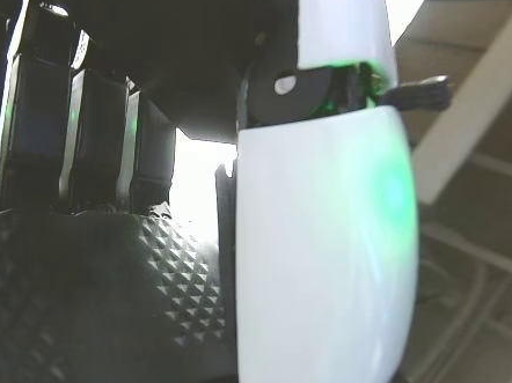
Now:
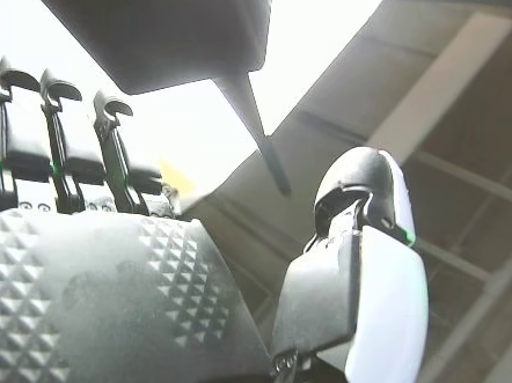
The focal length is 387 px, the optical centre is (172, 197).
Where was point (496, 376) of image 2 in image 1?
out of view
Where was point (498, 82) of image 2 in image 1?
out of view
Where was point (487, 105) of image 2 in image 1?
out of view
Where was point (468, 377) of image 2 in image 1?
out of view
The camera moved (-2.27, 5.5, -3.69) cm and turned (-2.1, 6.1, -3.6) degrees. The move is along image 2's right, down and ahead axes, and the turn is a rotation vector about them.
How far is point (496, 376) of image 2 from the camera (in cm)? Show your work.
In image 1: out of view, so can't triangulate
Estimated depth ≈ 188.3 cm
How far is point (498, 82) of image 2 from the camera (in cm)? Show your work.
In image 1: out of view, so can't triangulate
Estimated depth ≈ 229.0 cm
